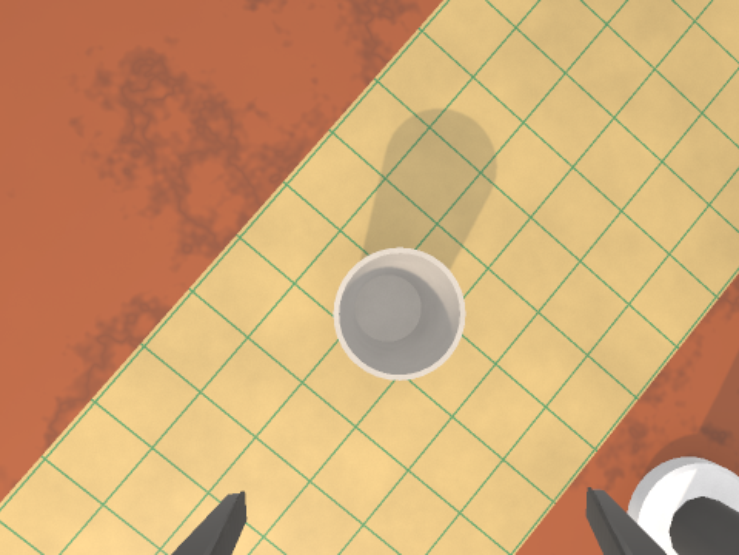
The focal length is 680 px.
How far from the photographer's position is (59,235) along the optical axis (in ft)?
1.479

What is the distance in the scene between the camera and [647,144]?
1.542 feet

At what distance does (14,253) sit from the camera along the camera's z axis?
449 mm

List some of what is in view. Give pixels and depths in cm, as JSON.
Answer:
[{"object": "cup", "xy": [399, 313], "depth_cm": 45.6}]

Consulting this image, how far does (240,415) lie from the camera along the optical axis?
455mm

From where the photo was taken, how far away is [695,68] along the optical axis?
47.2 cm

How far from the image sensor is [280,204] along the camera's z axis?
0.457 meters

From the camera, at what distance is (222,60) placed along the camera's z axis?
1.498ft

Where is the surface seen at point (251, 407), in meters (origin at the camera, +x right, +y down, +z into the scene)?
(-0.077, 0.085, 0.455)

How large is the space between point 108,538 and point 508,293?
12.02 inches

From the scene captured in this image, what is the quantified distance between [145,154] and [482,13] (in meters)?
0.245

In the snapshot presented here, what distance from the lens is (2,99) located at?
1.476 ft

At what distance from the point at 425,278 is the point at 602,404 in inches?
6.47

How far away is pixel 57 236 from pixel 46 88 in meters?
0.094

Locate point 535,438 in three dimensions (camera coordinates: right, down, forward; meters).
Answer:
(0.114, 0.111, 0.464)
